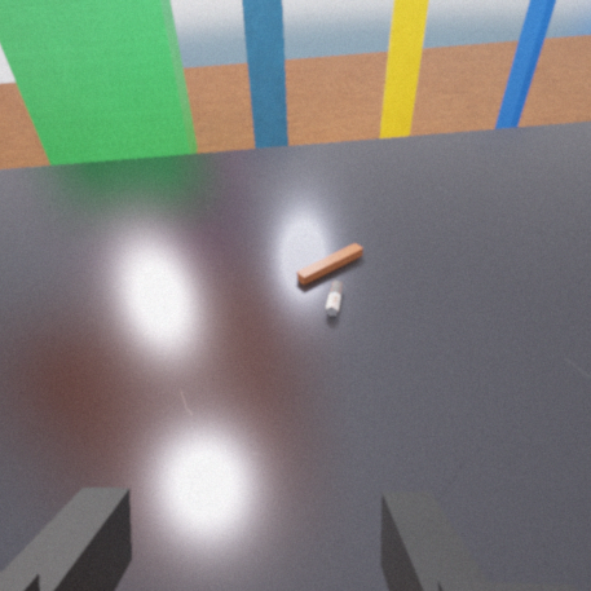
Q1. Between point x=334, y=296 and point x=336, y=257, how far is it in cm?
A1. 8.3 cm

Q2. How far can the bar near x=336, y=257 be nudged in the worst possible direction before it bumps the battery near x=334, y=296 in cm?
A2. 2.9 cm

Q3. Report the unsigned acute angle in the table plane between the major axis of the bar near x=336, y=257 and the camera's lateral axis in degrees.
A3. 37 deg

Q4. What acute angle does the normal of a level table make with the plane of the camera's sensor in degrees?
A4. 40 deg

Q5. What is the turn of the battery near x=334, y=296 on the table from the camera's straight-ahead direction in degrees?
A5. 13 deg

